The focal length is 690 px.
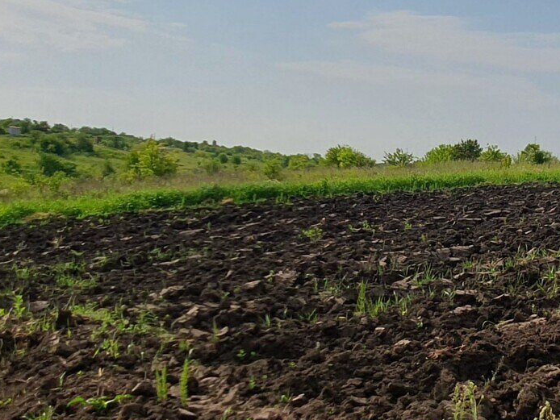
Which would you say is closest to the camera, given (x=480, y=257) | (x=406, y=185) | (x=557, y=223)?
(x=480, y=257)

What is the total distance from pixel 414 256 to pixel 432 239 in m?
1.86

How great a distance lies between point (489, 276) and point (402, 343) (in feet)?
9.95

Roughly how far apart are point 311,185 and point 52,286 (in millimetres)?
14628

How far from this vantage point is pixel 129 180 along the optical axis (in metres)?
26.9

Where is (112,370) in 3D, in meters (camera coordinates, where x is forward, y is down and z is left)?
(5.37, 1.24, 1.27)

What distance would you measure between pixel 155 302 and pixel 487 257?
4.62 meters

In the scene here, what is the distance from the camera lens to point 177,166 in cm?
3397

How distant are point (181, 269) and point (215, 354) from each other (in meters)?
3.95

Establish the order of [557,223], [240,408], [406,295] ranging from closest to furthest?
1. [240,408]
2. [406,295]
3. [557,223]

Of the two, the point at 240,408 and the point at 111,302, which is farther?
the point at 111,302

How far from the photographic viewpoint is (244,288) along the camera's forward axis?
25.8 feet

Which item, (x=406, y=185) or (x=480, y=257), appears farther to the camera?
(x=406, y=185)

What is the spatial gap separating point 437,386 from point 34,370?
314 cm

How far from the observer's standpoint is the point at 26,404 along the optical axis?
4864 millimetres

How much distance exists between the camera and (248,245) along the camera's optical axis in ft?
38.4

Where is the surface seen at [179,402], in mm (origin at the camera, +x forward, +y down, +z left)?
(4687, 1320, 676)

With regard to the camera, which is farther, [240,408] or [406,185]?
[406,185]

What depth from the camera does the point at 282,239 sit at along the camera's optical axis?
1235cm

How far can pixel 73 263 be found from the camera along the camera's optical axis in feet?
33.6

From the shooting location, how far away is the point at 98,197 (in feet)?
68.2

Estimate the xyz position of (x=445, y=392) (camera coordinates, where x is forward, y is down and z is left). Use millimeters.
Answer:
(4435, 1225, -1108)

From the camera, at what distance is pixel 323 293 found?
24.5 ft
